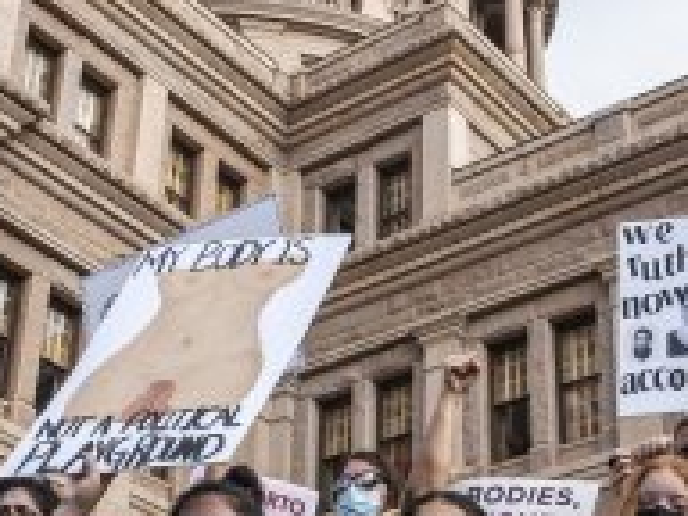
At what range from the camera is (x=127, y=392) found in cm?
547

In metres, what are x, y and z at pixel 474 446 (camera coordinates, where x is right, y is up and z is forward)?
(1.96, -2.82, 21.80)

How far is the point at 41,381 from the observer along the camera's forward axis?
70.5 feet

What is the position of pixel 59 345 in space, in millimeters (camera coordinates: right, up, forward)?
(-4349, -1338, 22153)

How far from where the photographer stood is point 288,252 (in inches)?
234

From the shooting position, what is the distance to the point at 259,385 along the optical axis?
17.0 feet

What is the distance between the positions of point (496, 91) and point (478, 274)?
189 inches

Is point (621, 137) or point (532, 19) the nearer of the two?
point (621, 137)

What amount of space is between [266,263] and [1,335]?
53.0 feet

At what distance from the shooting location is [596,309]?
21.2 metres

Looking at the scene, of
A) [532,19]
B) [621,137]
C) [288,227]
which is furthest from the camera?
[532,19]

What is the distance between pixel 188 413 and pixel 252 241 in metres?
1.10

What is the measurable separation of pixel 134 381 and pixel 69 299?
17.2 metres

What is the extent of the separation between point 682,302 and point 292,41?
89.0 feet

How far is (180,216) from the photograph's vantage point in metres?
24.7

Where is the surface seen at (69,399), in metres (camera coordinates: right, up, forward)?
(-1.04, -0.54, 5.51)

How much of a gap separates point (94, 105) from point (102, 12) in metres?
1.62

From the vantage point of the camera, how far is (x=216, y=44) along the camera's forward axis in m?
26.8

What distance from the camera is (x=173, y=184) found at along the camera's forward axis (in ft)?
83.5

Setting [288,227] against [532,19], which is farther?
[532,19]

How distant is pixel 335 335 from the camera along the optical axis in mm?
24100

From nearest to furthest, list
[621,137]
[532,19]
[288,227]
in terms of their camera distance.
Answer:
[621,137] < [288,227] < [532,19]
